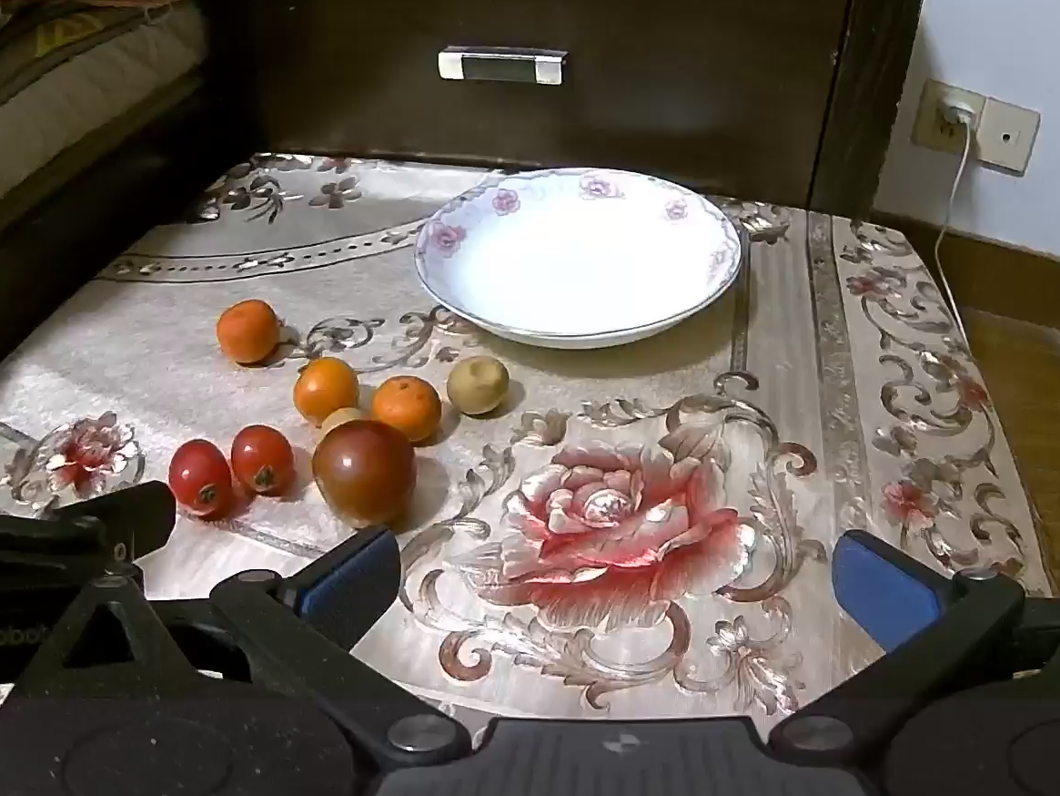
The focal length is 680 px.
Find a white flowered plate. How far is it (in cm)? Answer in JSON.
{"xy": [547, 258], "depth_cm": 40.2}
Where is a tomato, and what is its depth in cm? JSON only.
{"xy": [264, 467], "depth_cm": 25.0}
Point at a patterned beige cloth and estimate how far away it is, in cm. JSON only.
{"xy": [825, 402], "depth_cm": 32.3}
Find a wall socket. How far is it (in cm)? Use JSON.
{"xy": [1007, 130], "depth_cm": 74.0}
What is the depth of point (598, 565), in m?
0.249
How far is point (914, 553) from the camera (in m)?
0.253
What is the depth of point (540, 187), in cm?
43.2
